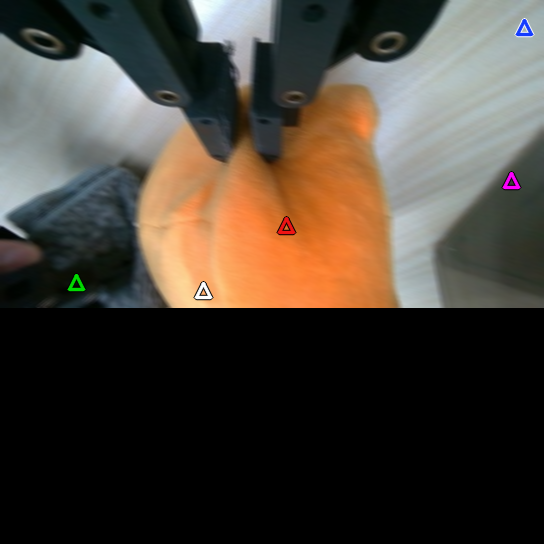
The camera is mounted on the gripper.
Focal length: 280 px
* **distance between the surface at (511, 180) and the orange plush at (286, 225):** 0.150 m
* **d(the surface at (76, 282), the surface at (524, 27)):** 0.246 m
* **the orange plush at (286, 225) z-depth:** 0.107 m
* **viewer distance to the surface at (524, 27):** 0.128 m
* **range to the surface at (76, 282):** 0.137 m
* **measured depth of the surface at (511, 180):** 0.166 m
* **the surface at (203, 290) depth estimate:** 0.101 m
